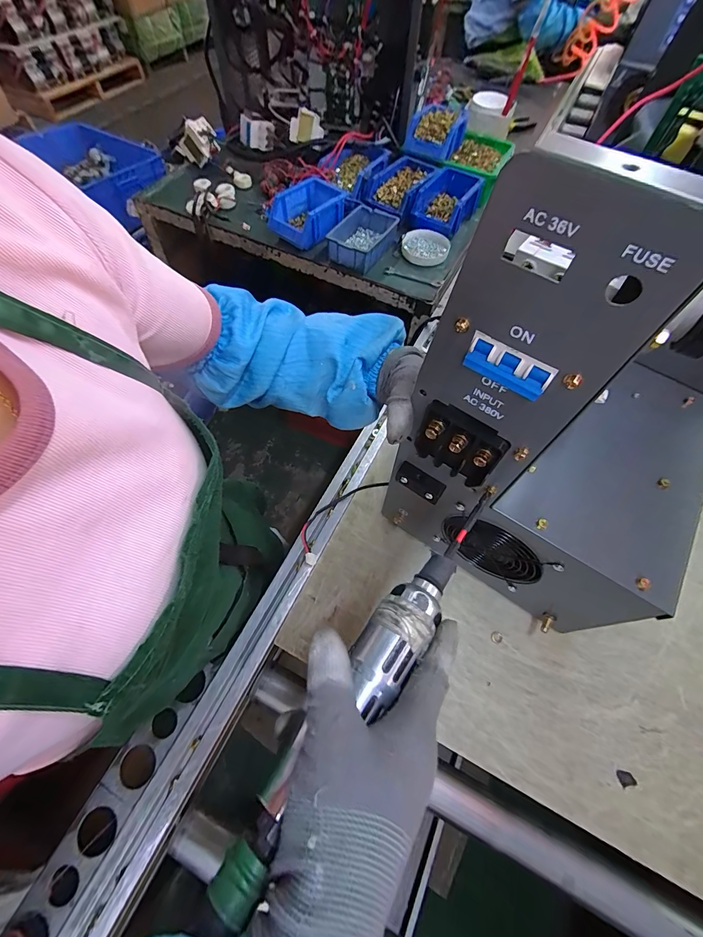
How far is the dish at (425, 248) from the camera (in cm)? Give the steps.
Edges: (399, 247), (450, 247)
True size: about 11.4 cm
Size in the image = 450 - 399 = 51 px
Focal length: about 360 px
Distance = focal length * true size / size in the image = 360 * 11.4 / 51 = 80.5 cm
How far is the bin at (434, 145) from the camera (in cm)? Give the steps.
Edges: (443, 105), (427, 161)
True size: about 14.7 cm
Size in the image = sqrt((443 - 427)^2 + (161 - 105)^2) = 58 px
Distance = focal length * true size / size in the image = 360 * 14.7 / 58 = 91.2 cm
